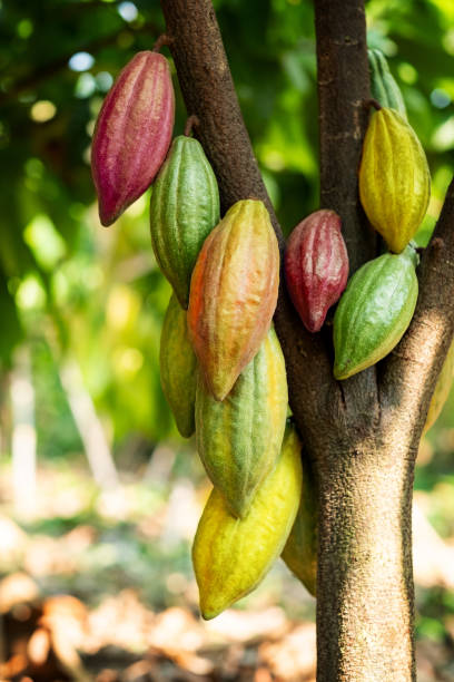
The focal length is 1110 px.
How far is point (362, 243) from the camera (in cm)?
116.3
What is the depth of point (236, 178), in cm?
109.6
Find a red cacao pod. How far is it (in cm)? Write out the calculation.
Location: (233, 293)
Edges: (215, 396), (250, 200)
Span in pixels = sqrt((250 - 215)^2 + (396 - 200)^2) = 199 px
Real span ≈ 18.1 cm
Depth = focal length * real span / span in pixels = 1110 * 18.1 / 199 = 101.0 cm
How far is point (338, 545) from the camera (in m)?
1.079
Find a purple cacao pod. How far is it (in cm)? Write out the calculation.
Location: (131, 134)
Edges: (107, 223), (154, 54)
Span in pixels = sqrt((154 - 107)^2 + (223 - 54)^2) = 175 px
Real span ≈ 16.9 cm
Depth = focal length * real span / span in pixels = 1110 * 16.9 / 175 = 107.2 cm
